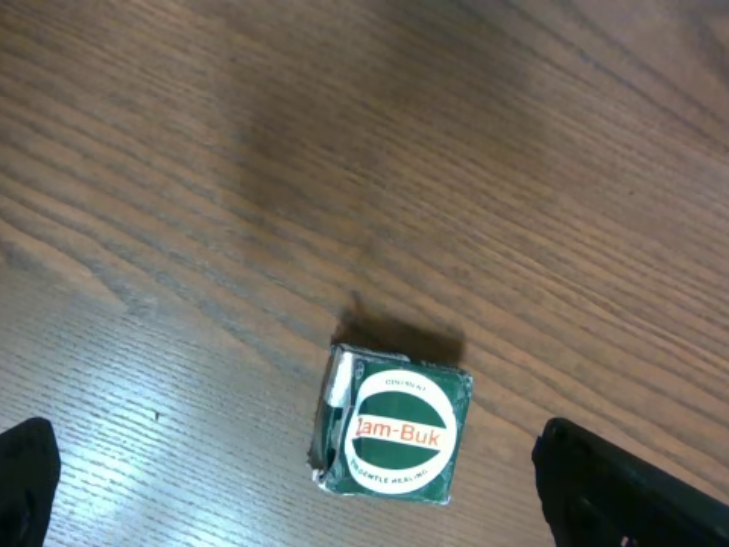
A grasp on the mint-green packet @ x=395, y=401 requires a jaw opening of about sixty-five millimetres.
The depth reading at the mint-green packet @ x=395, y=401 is two hundred seventeen millimetres.
